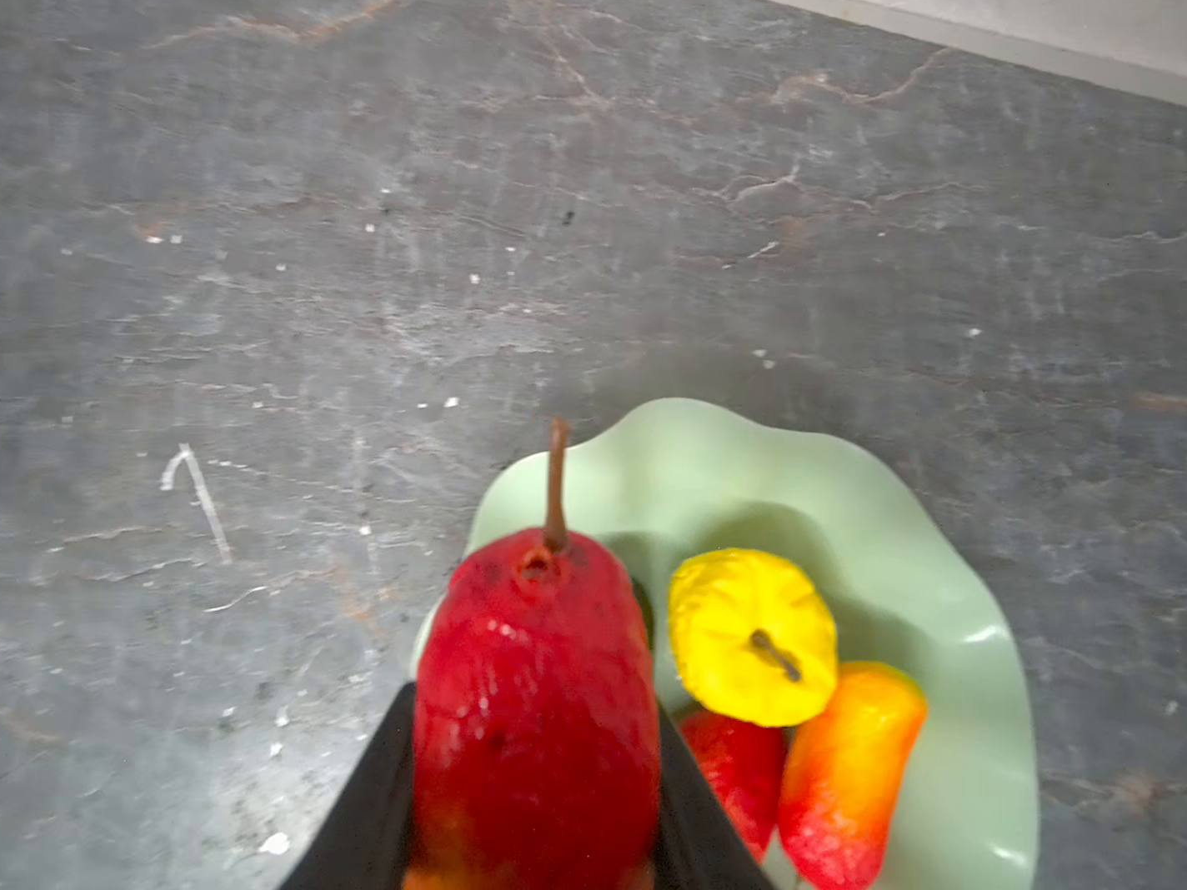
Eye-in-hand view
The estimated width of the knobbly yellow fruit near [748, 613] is 0.063 m.
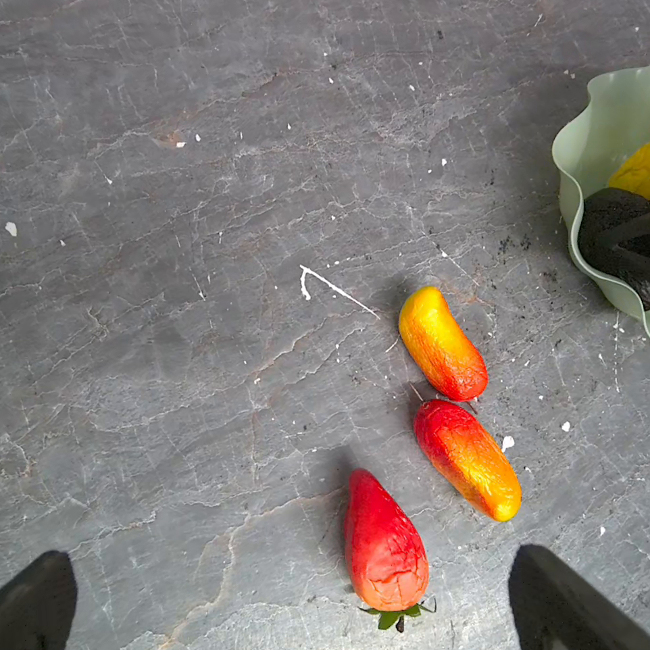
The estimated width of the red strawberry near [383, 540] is 0.043 m.
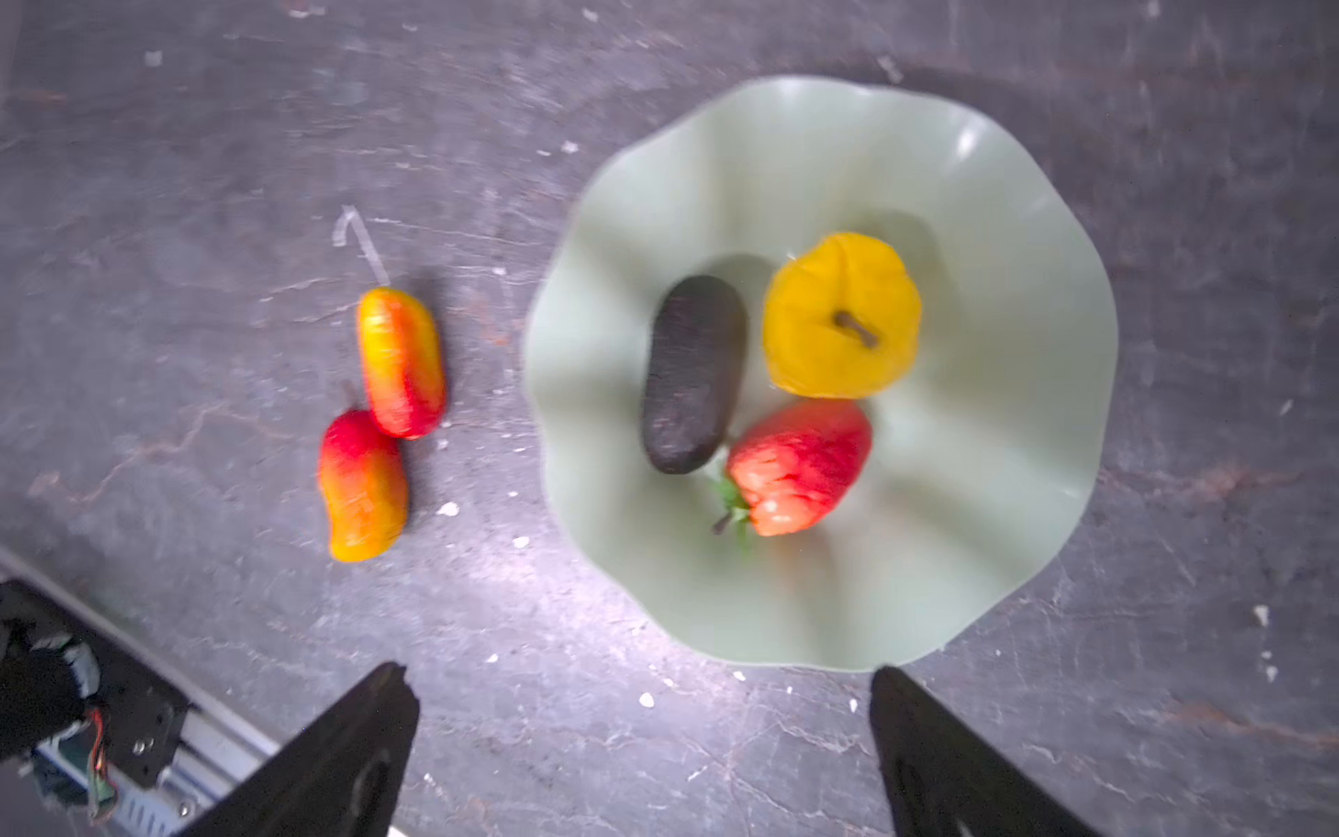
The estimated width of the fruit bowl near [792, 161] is 0.230 m.
